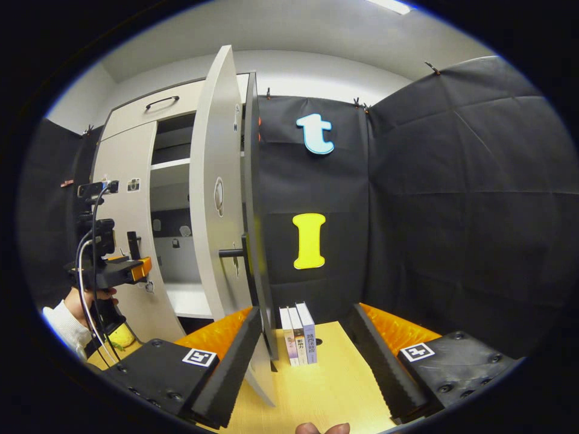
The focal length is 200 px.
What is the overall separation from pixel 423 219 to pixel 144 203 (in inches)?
23.97

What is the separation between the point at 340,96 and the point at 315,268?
80.5 cm

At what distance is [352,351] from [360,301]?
0.34m

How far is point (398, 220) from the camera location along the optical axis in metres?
0.52

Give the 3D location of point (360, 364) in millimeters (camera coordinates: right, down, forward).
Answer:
(157, 390, 303)

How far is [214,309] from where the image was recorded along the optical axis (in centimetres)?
10.7

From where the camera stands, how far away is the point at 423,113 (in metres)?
0.37

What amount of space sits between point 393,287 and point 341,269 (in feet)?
0.66

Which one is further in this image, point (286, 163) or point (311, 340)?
point (286, 163)

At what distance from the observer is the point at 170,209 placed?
436 mm

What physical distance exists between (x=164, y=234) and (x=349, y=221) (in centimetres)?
58.2

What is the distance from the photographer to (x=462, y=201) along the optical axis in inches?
11.82

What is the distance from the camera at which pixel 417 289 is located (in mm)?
423

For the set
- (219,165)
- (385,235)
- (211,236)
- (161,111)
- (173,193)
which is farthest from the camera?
(385,235)

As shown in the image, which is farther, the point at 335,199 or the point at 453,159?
the point at 335,199

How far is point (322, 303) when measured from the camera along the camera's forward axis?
64.6 cm

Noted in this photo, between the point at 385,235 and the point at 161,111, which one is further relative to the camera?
the point at 385,235

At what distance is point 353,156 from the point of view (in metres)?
0.65

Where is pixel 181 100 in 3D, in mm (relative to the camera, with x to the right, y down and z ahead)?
(-196, -234, 246)

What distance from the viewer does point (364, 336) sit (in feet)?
0.30

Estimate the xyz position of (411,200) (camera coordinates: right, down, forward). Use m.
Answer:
(0.338, -0.055, 0.464)

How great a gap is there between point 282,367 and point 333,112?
0.94m

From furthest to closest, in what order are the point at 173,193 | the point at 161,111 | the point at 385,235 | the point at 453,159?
the point at 385,235, the point at 173,193, the point at 453,159, the point at 161,111
